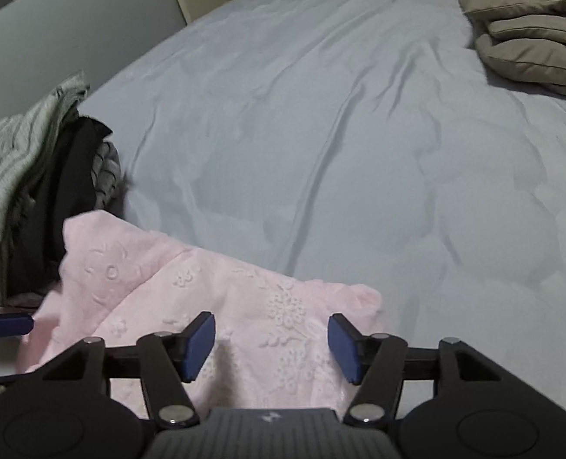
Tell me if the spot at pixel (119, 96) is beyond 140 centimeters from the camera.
No

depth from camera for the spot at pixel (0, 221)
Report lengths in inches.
7.6

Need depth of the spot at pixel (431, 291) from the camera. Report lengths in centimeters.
21.3

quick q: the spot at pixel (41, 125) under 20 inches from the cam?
Yes

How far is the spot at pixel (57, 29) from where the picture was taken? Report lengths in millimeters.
996

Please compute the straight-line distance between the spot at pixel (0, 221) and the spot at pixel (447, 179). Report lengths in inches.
15.8

